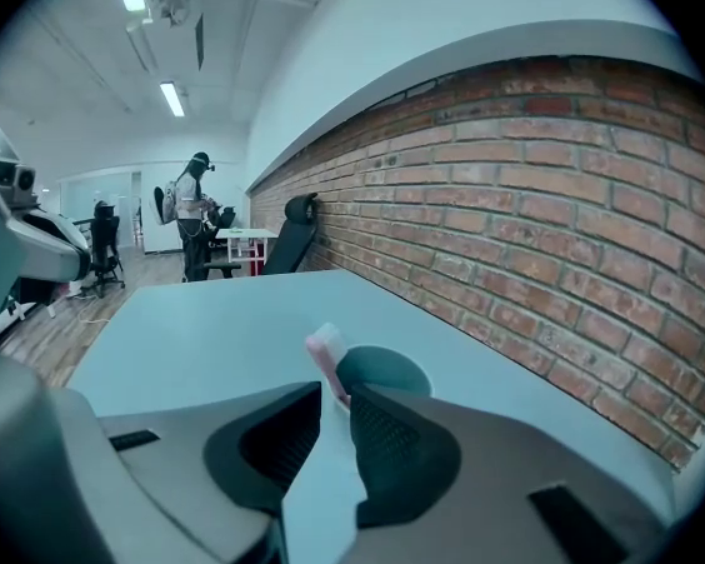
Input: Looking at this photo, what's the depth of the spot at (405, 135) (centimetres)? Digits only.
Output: 49.4
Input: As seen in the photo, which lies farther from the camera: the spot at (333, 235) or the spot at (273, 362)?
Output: spot at (333, 235)
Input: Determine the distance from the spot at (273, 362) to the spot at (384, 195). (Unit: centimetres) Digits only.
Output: 57.7
